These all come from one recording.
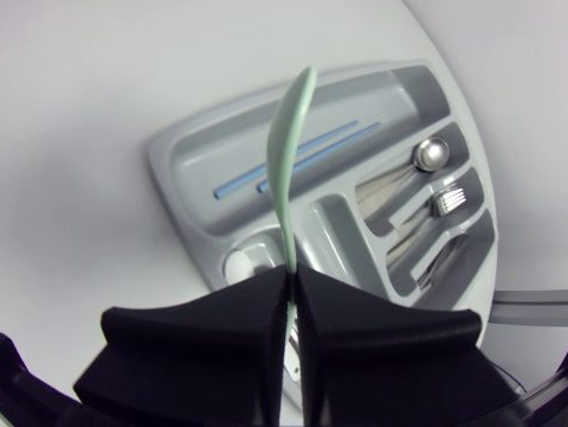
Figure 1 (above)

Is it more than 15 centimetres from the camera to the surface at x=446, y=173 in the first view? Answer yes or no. Yes.
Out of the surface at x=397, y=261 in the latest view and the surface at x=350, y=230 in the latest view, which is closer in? The surface at x=350, y=230 in the latest view.
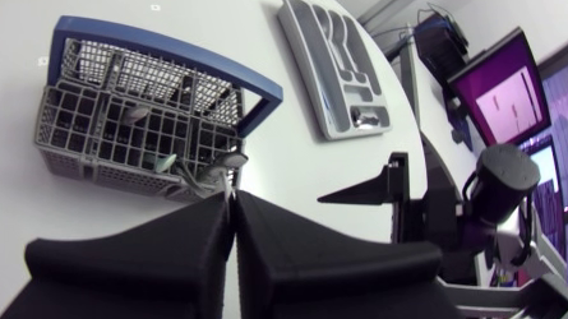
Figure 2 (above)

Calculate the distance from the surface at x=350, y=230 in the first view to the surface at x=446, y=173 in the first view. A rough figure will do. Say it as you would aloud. Eighteen centimetres.
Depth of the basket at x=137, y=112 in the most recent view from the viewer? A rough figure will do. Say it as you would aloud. Twenty-four centimetres.
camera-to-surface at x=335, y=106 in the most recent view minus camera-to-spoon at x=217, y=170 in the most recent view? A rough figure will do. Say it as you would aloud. Thirty-six centimetres.
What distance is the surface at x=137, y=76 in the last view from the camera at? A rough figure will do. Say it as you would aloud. Twenty-seven centimetres.
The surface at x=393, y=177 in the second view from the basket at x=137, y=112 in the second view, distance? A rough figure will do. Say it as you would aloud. Twenty-six centimetres.
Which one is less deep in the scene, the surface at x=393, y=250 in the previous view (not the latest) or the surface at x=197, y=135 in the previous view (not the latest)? The surface at x=197, y=135 in the previous view (not the latest).
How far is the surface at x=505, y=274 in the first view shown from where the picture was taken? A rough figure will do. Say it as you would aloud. Fifty-eight centimetres.
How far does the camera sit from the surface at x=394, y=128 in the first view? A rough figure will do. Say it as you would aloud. Thirty-one centimetres.
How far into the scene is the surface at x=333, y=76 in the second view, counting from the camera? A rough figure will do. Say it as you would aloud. Sixty-four centimetres.
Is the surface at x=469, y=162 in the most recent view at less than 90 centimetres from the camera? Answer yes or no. No.
